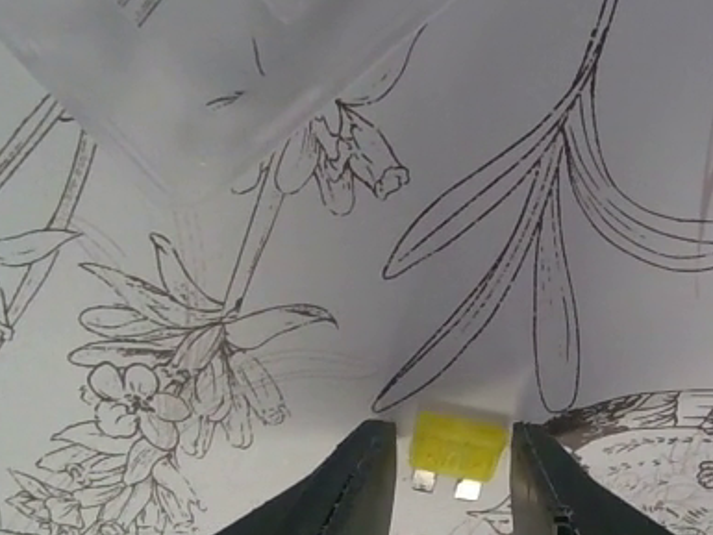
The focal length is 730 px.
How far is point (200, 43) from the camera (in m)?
0.123
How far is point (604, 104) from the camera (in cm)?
12.8
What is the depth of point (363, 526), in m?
0.103
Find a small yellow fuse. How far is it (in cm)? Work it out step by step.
Pixel: (458, 445)
Endpoints: (409, 447), (496, 462)
Apparent size = sqrt((496 - 409)^2 + (462 - 447)^2) = 88 px
Real size: about 1.9 cm
Depth = focal length * real size / apparent size = 730 * 1.9 / 88 = 15.8 cm
